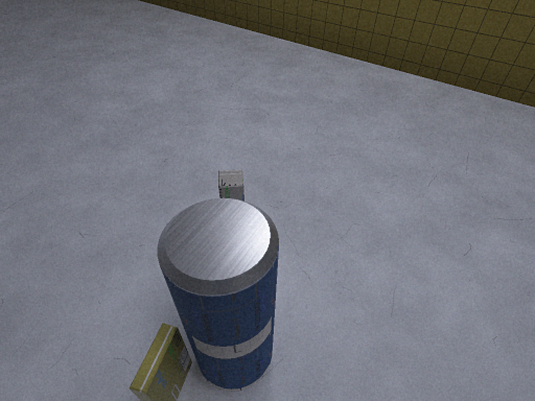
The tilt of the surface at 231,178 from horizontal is 0 deg.
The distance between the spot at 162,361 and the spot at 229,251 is 8.9 cm.
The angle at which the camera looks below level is 45 deg.
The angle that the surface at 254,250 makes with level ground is 0 deg.
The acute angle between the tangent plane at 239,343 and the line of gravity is 0 deg.
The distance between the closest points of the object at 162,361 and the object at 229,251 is 0.4 cm.
